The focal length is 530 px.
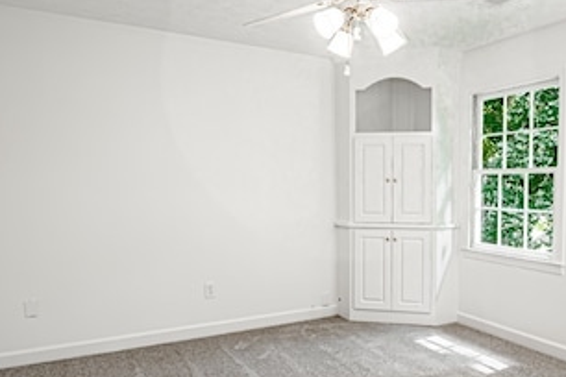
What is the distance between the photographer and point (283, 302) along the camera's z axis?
4.88 metres

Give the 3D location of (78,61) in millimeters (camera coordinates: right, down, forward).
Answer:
(-1426, -908, 4232)

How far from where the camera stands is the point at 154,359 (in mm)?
4051

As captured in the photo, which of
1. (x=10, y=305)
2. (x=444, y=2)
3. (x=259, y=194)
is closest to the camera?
(x=444, y=2)

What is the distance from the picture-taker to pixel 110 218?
4.33 m

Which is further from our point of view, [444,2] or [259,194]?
[259,194]

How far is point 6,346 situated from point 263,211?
209 cm

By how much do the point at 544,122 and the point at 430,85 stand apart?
3.62ft

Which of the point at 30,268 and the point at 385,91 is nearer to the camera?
the point at 30,268

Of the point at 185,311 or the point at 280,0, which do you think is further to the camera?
the point at 185,311

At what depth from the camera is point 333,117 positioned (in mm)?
5062

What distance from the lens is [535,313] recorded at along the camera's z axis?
149 inches

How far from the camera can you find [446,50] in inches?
179

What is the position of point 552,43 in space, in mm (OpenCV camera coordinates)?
(1991, -1080, 3652)

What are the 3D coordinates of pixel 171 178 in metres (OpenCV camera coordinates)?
(-0.85, -0.07, 4.49)

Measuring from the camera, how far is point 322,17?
252 cm

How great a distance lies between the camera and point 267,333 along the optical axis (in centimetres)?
457

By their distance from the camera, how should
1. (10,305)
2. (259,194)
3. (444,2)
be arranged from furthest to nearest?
(259,194), (10,305), (444,2)

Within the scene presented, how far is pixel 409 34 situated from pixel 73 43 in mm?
2481

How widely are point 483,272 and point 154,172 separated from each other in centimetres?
285

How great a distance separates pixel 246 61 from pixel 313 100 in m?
0.69

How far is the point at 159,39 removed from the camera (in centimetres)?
443

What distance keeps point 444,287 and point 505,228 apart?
0.79 m
